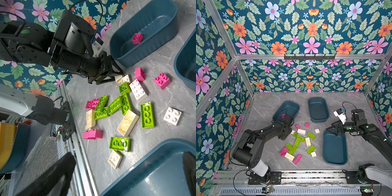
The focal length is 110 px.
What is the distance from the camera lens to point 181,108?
0.218 meters

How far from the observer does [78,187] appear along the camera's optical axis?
14.45 inches

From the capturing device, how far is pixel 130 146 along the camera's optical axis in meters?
0.286

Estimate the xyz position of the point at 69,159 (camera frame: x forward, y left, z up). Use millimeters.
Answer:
(96, 21, -45)

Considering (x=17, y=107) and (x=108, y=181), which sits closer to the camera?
(x=108, y=181)

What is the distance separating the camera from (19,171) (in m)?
0.706

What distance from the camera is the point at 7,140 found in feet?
2.406

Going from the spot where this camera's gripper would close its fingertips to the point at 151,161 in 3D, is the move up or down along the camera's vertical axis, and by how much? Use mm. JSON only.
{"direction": "down", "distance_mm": 68}

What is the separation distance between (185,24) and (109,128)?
0.399 meters

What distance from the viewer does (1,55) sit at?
27.8cm

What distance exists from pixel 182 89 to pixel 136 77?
0.436 ft

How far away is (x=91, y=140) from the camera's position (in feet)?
1.329

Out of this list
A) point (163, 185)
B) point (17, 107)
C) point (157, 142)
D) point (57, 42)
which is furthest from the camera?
point (17, 107)

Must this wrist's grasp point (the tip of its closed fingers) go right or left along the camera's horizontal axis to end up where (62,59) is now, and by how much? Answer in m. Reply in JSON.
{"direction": "left", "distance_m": 0.103}

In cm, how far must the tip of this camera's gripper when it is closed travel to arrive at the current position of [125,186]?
20.0

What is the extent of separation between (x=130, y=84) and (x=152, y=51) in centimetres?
13.3

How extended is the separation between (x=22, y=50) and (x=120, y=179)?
309 millimetres

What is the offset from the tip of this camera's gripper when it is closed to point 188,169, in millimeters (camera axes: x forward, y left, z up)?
(-23, -44, -4)

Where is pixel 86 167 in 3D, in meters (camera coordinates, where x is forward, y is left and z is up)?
(0.375, 0.032, -0.206)

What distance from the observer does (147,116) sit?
0.265 meters

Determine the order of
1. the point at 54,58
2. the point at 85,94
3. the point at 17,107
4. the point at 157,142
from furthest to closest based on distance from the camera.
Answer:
the point at 85,94 → the point at 17,107 → the point at 54,58 → the point at 157,142

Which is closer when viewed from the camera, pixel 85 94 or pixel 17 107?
pixel 17 107

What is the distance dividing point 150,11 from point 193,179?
1.560ft

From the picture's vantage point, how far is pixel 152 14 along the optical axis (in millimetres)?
362

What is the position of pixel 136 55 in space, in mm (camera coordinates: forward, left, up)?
(344, -128, 132)

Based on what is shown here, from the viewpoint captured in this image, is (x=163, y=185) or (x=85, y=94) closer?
(x=163, y=185)

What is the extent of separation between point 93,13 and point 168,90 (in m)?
0.645
